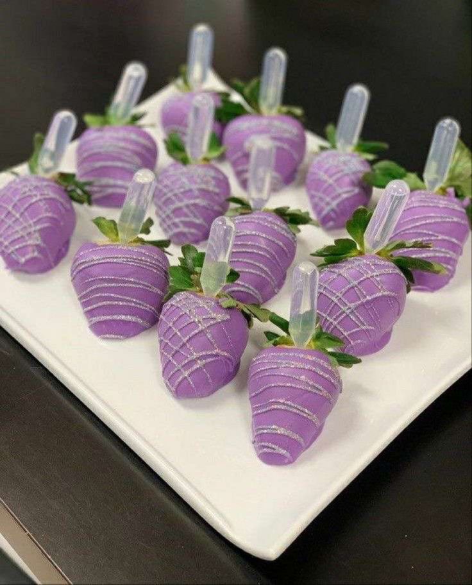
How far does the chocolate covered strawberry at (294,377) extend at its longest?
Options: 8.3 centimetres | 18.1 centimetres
8.3 centimetres
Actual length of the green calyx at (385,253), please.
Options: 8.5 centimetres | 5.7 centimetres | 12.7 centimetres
5.7 centimetres
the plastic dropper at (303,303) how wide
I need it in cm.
1.1 centimetres
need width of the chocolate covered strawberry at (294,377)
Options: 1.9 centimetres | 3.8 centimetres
3.8 centimetres
